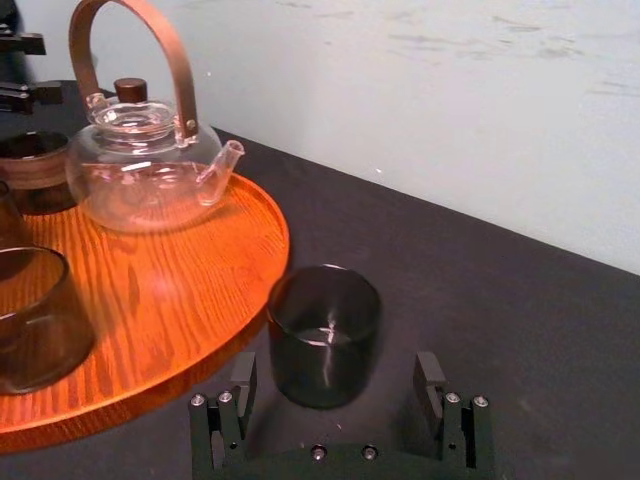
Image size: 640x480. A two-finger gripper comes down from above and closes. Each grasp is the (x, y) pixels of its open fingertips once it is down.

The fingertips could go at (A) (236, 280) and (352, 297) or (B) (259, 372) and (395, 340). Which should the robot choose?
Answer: B

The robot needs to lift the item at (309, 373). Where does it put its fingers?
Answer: [[252, 328], [392, 341]]

